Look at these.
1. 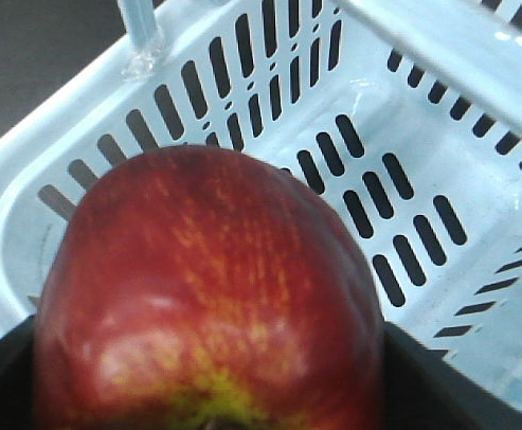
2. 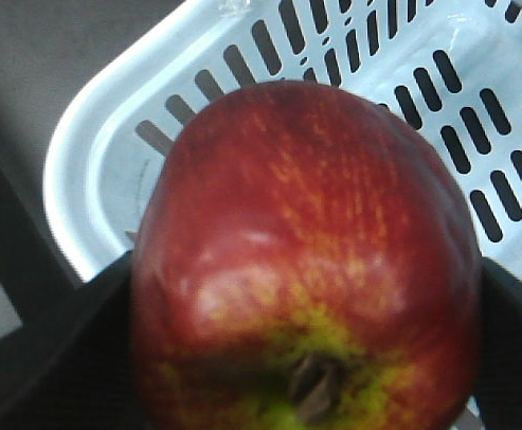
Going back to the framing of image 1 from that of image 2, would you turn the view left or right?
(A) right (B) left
A
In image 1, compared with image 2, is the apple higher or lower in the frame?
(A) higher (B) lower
B
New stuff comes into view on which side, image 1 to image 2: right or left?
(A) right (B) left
B
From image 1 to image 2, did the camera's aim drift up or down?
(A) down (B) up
A
